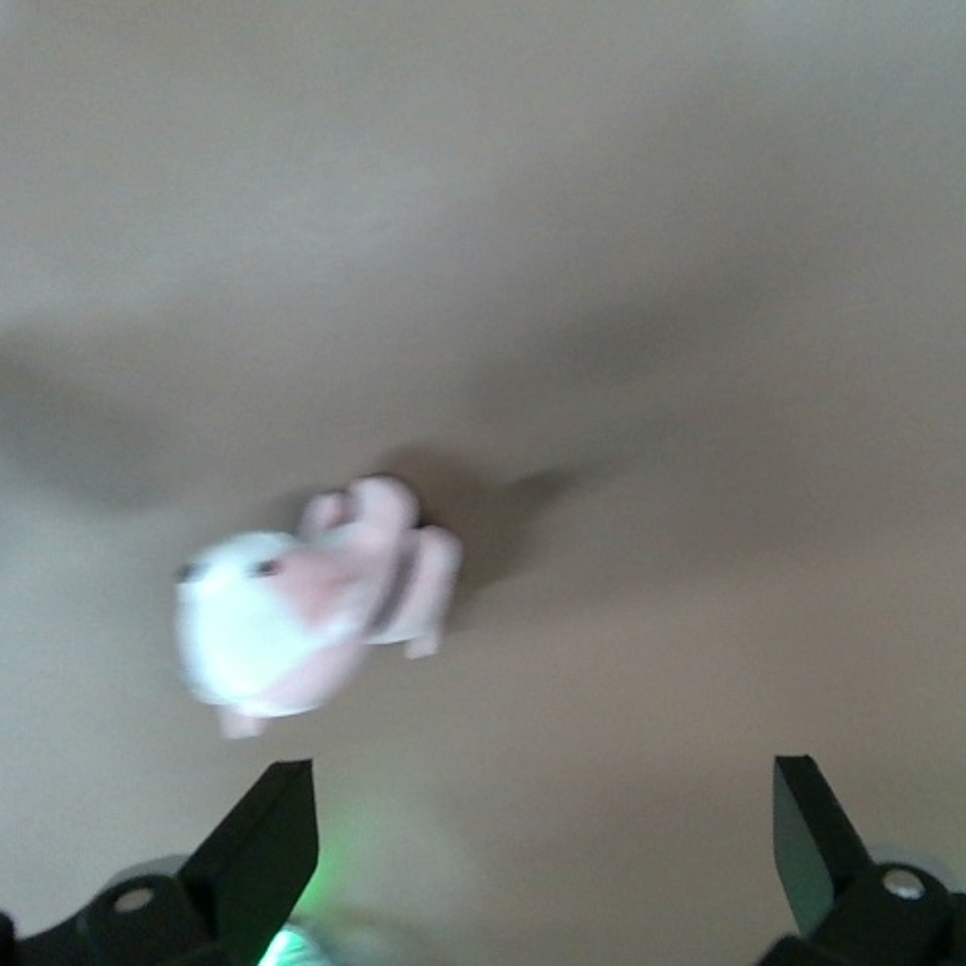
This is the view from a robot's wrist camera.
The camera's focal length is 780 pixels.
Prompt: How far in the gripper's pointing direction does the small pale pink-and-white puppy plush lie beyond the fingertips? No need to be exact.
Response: Measured along the approach axis, the fingertips are short of the small pale pink-and-white puppy plush by 11 inches.

